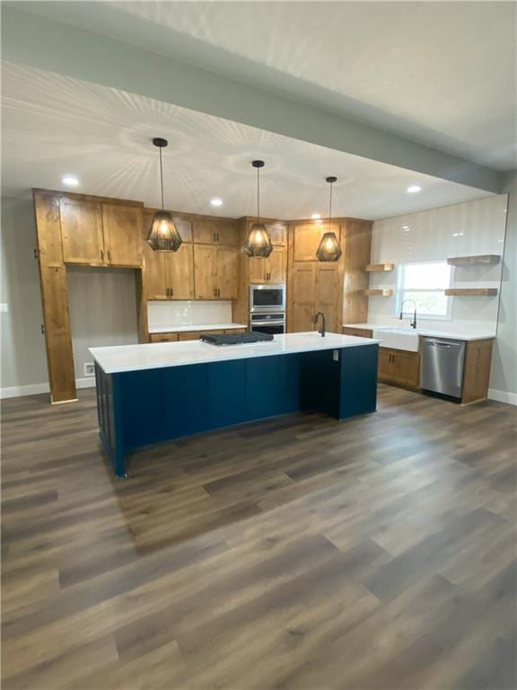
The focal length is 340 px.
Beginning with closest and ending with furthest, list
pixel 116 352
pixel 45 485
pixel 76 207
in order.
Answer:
pixel 45 485
pixel 116 352
pixel 76 207

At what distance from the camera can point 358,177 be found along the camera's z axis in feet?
11.8

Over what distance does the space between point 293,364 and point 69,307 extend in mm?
3100

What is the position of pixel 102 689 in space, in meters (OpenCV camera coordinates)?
(-0.56, 1.25, 1.25)

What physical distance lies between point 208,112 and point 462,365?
12.7 ft

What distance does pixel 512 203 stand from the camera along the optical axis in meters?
4.19

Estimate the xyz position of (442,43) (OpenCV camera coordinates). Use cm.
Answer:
(109, -179, 204)

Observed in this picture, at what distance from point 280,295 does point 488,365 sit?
125 inches

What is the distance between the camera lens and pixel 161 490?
2488 millimetres

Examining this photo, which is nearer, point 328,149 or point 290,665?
point 290,665

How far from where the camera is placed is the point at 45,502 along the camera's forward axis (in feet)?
7.72

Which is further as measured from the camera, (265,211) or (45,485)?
(265,211)

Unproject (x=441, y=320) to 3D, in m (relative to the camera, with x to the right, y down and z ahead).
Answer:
(2.68, -0.36, 5.05)

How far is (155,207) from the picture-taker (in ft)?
16.1

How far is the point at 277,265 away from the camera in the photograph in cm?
580

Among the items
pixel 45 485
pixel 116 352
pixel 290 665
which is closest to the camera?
pixel 290 665

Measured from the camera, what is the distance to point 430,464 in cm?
287

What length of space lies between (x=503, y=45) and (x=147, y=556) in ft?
11.9

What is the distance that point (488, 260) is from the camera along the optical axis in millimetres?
4301

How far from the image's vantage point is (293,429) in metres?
3.52

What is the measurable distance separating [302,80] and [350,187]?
1.73 metres

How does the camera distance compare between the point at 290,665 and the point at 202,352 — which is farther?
the point at 202,352

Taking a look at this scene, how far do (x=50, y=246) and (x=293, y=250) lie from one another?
11.7ft
